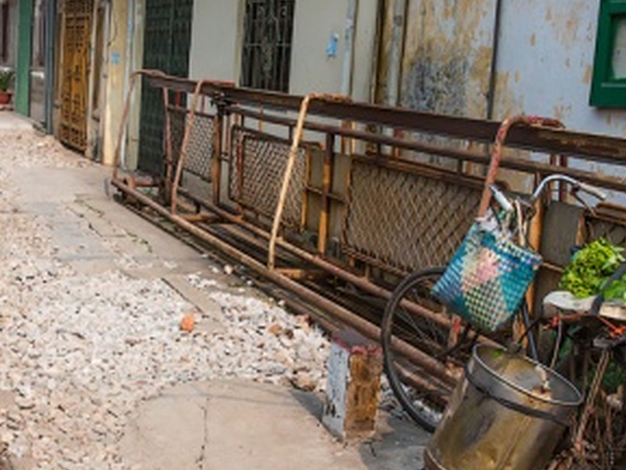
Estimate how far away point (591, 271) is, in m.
3.75
